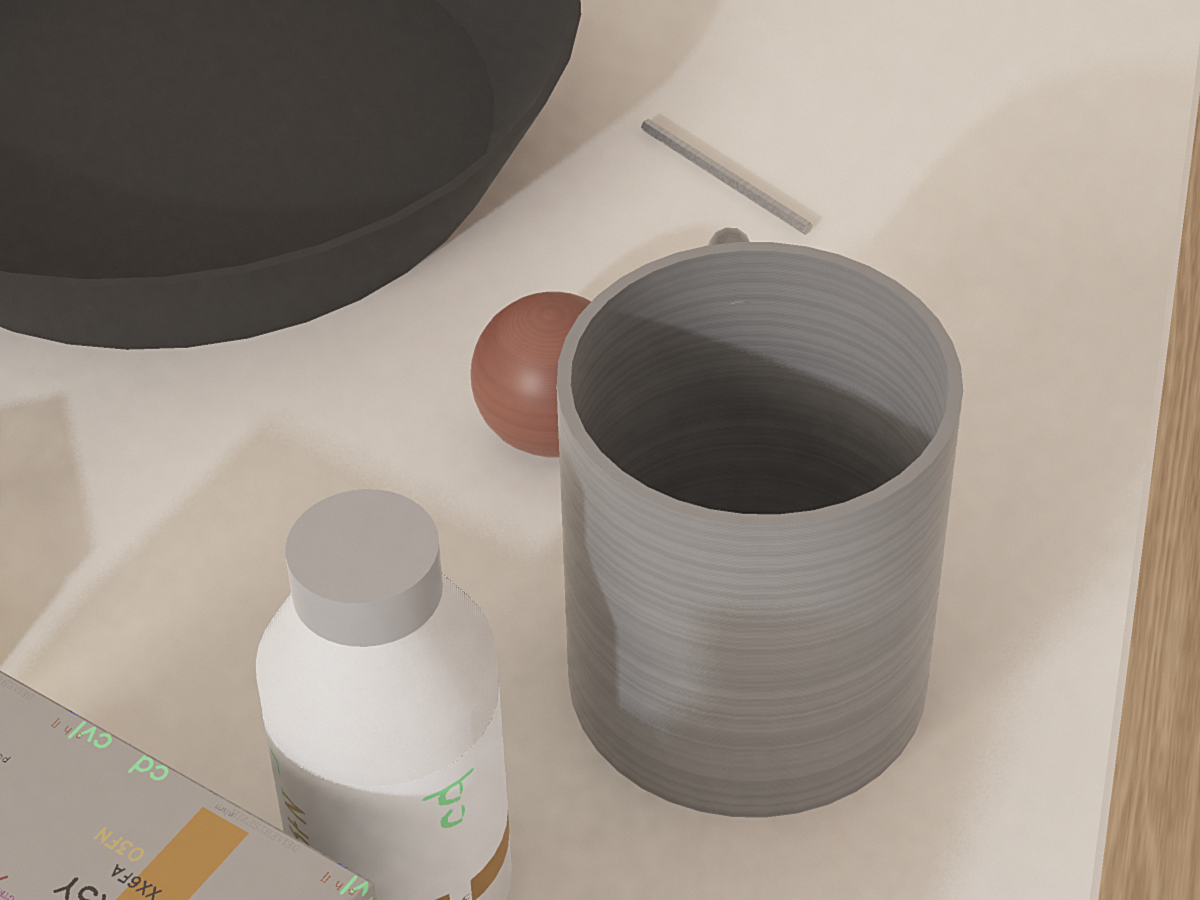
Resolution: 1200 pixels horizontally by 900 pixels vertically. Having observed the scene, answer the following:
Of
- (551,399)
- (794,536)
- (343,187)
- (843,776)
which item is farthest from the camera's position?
(343,187)

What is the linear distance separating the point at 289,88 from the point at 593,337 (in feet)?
0.80

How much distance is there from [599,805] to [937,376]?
0.418ft

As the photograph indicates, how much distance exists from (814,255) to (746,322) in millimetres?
27

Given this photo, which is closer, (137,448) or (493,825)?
(493,825)

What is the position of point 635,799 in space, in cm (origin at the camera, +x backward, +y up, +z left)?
(-59.2, -8.1, -0.8)

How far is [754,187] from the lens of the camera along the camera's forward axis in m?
0.74

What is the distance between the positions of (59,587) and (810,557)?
0.21m

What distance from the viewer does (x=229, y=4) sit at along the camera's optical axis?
31.65 inches

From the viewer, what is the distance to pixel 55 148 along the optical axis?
755mm

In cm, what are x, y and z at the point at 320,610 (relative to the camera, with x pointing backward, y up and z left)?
(-49.3, -3.1, 5.4)

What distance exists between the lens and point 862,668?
1.835ft

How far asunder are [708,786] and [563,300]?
0.14 m

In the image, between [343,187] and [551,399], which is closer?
[551,399]

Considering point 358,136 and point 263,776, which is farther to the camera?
point 358,136

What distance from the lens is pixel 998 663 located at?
619 millimetres

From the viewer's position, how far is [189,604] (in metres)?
0.64

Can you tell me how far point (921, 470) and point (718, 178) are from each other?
9.32 inches

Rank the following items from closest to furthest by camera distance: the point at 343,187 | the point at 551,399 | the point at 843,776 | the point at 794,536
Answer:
the point at 794,536 → the point at 843,776 → the point at 551,399 → the point at 343,187

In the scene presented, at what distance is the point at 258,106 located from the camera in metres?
0.77

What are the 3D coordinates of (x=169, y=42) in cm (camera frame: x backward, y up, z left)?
(-79.1, 12.6, 13.3)

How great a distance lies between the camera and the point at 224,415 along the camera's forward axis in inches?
26.86

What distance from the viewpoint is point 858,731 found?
1.889 ft
